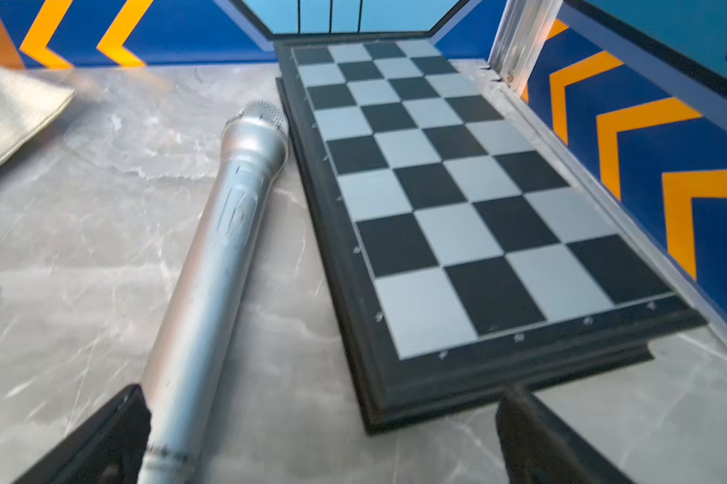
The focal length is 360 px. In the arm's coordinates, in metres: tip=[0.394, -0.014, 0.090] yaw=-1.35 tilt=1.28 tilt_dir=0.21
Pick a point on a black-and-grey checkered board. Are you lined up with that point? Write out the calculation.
Black-and-grey checkered board: at (458, 198)
Going straight down, the gripper lands at: (318, 475)
Error right in the picture ≈ 0.080 m
Error up in the picture ≈ 0.120 m
Picture right, in the arm's axes = (cos(yaw), sin(yaw)) = (cos(-1.35), sin(-1.35)) = (0.219, -0.976)
Picture up, in the arm's axes = (-sin(yaw), cos(yaw)) = (0.976, 0.219)
Move = error right × picture right + error up × picture up = 0.080 × (0.219, -0.976) + 0.120 × (0.976, 0.219) = (0.135, -0.052) m
Target = tip + move = (0.394, -0.014) + (0.135, -0.052) = (0.529, -0.066) m
Length of the move = √(0.135² + (-0.052)²) = 0.145 m
Lined up (within 0.02 m)? 0.145 ≥ 0.02, so no
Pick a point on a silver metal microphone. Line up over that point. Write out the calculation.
Silver metal microphone: at (210, 248)
Going straight down, the gripper lands at: (318, 475)
Error right in the picture ≈ -0.059 m
Error up in the picture ≈ 0.084 m
Picture right, in the arm's axes = (cos(yaw), sin(yaw)) = (cos(-1.35), sin(-1.35)) = (0.219, -0.976)
Picture up, in the arm's axes = (-sin(yaw), cos(yaw)) = (0.976, 0.219)
Move = error right × picture right + error up × picture up = -0.059 × (0.219, -0.976) + 0.084 × (0.976, 0.219) = (0.069, 0.076) m
Target = tip + move = (0.394, -0.014) + (0.069, 0.076) = (0.463, 0.062) m
Length of the move = √(0.069² + 0.076²) = 0.103 m
Already lined up (within 0.02 m)? 0.103 ≥ 0.02, so no
